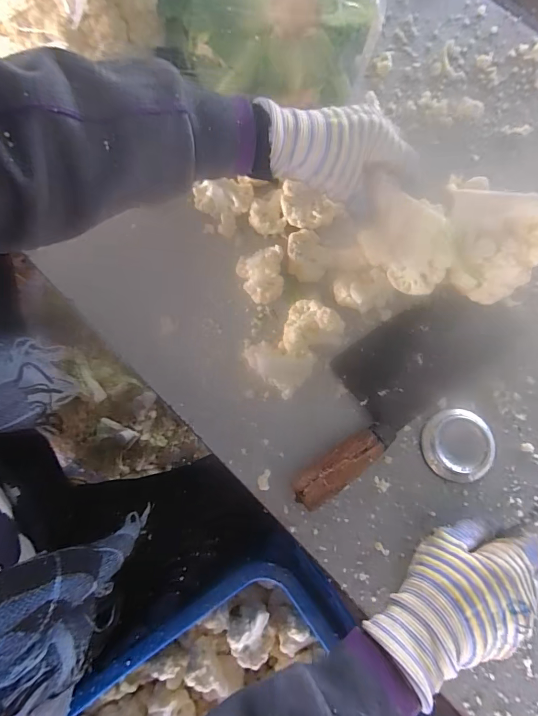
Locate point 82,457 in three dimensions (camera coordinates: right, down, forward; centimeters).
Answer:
(-29.3, 15.7, 60.3)

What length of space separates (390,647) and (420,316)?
0.858 feet

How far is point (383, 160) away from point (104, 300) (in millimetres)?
285

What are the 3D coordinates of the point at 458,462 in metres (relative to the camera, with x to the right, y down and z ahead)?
(0.164, 0.091, 0.331)

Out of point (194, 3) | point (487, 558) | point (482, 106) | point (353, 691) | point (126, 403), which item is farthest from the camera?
point (126, 403)

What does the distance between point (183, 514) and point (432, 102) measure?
1.729ft

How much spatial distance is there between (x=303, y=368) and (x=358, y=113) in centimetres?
20.7

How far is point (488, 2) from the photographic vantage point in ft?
1.482

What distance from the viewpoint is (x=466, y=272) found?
0.326 metres

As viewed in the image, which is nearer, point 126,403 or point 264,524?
point 264,524

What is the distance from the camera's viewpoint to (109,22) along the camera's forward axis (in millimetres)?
319

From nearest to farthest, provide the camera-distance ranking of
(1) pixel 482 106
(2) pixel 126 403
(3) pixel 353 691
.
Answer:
1. (3) pixel 353 691
2. (1) pixel 482 106
3. (2) pixel 126 403

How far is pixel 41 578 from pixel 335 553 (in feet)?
0.738

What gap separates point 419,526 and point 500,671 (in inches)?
4.77

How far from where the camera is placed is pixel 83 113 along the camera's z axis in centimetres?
23.4

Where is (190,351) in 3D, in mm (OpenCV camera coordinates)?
(-75, -6, 366)

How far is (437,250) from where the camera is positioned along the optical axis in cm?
32.8

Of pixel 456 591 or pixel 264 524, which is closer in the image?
pixel 456 591

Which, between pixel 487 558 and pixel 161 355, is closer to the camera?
pixel 487 558

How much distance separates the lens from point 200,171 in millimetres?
302

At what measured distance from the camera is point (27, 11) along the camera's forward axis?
11.82 inches

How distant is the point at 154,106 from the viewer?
0.787ft

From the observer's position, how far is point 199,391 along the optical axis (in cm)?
35.2
